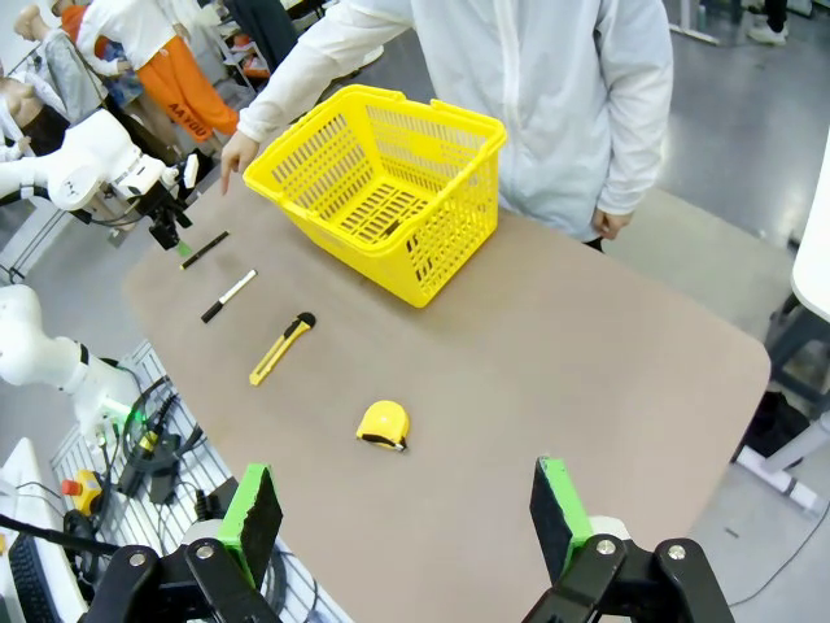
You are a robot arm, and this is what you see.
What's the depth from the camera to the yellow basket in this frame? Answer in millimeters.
617 mm
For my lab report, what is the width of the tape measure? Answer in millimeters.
62 mm
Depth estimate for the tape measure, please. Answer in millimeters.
585 mm
